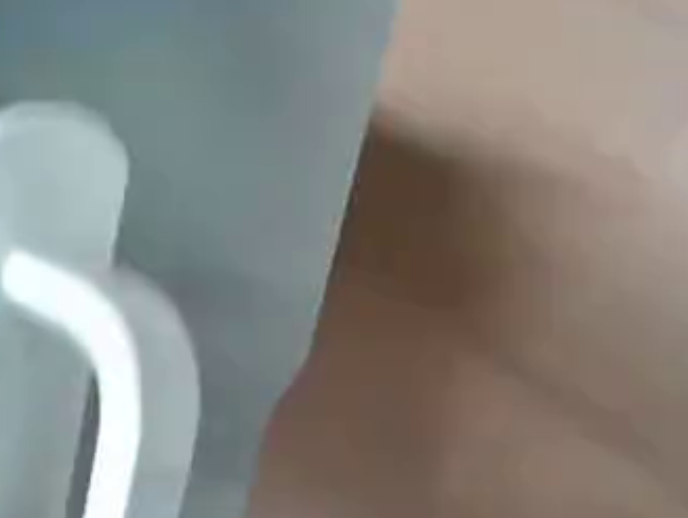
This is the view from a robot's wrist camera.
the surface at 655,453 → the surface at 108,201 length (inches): 10
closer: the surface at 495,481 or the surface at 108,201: surface at 108,201
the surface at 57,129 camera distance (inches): 5
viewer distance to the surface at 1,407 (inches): 5
